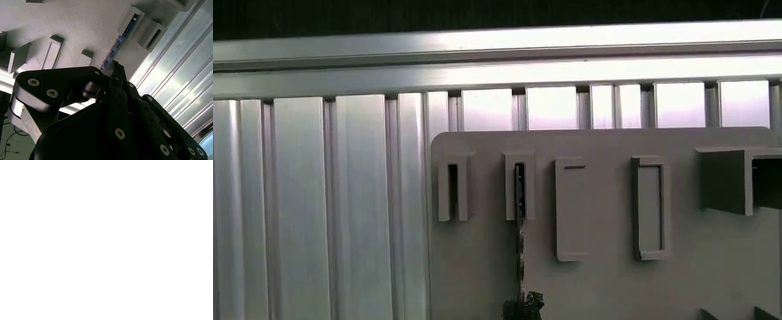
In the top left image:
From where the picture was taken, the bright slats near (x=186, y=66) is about 22 cm away.
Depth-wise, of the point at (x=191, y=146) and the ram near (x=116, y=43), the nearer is the point at (x=191, y=146).
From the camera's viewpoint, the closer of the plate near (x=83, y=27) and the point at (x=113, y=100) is the point at (x=113, y=100).
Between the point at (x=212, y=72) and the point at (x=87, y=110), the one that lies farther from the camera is the point at (x=212, y=72).
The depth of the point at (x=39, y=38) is 19 cm.
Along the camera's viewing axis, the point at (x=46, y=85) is 8 cm out.
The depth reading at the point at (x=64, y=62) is 21 cm.
